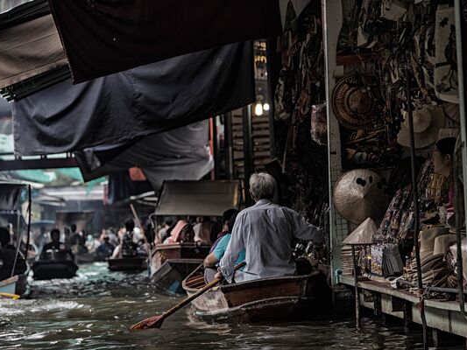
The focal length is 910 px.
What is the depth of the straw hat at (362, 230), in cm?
871.9
